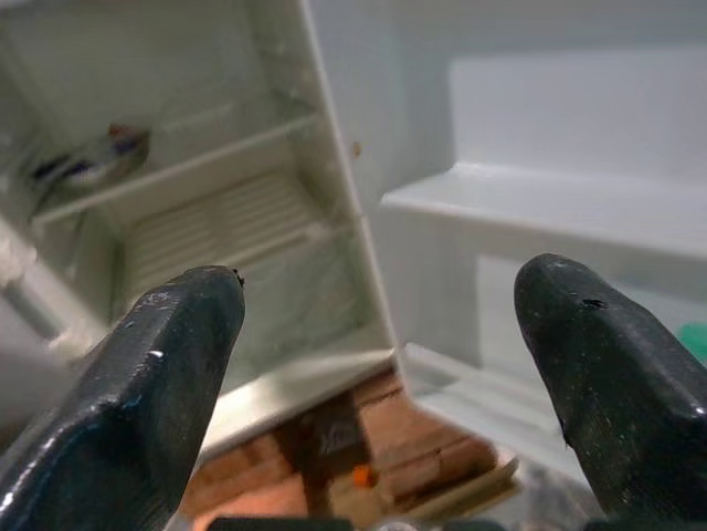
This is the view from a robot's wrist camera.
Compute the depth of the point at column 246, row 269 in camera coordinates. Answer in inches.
27.6 inches
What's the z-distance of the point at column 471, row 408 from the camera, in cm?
57.5 centimetres
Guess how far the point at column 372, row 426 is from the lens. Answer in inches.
29.6 inches
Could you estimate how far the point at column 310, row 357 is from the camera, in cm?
81.2 centimetres
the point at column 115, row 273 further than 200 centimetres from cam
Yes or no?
No
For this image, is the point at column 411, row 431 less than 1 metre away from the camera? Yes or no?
Yes
